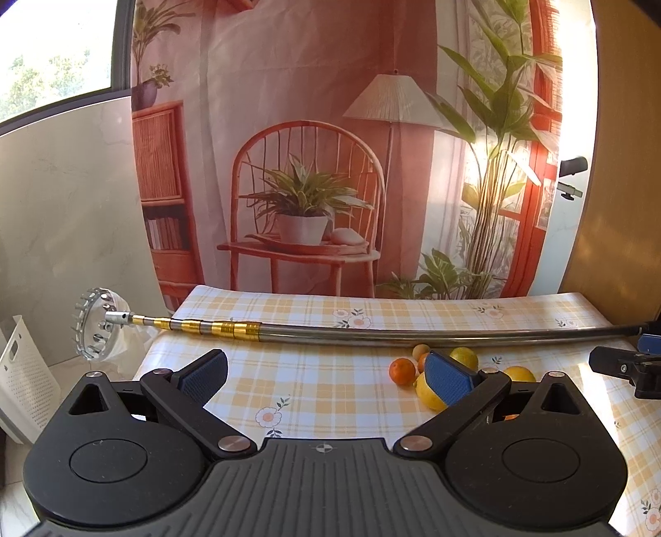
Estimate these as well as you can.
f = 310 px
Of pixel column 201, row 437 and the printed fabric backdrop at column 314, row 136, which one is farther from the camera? the printed fabric backdrop at column 314, row 136
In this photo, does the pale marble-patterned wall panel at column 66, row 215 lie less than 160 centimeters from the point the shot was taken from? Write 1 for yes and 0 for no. 1
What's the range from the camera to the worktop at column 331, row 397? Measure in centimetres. around 37.3 centimeters
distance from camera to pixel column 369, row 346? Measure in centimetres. around 44.6 centimeters
